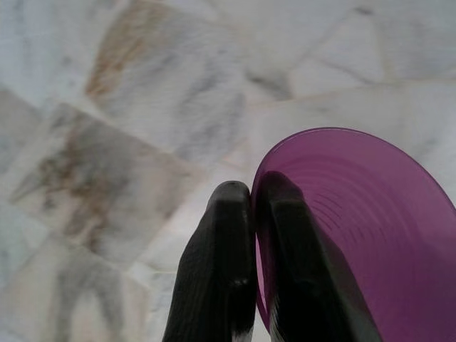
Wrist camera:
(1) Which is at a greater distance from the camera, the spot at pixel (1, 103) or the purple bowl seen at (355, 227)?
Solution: spot at pixel (1, 103)
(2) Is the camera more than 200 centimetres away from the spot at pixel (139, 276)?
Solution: No.
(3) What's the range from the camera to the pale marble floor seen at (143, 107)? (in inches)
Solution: 31.1
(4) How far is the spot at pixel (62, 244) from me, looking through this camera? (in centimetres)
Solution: 83.4
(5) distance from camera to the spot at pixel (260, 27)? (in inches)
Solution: 29.8
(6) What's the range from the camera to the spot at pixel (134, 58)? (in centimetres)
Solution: 79.3
